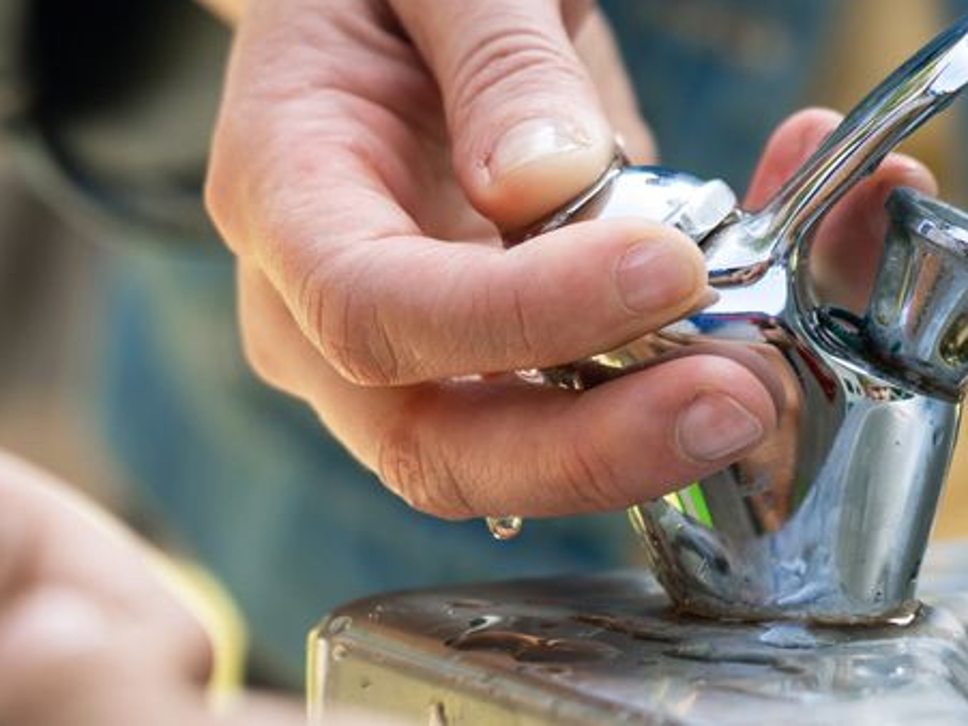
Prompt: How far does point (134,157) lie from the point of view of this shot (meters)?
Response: ~0.668 m

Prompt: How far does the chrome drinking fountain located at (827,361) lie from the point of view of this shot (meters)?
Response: ~0.470 m

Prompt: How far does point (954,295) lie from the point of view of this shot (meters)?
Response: ~0.470 m

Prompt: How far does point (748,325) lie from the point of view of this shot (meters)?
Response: ~0.467 m

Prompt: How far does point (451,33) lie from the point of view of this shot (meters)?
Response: ~0.479 m

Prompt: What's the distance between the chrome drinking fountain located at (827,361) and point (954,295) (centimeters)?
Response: ~1.7 cm

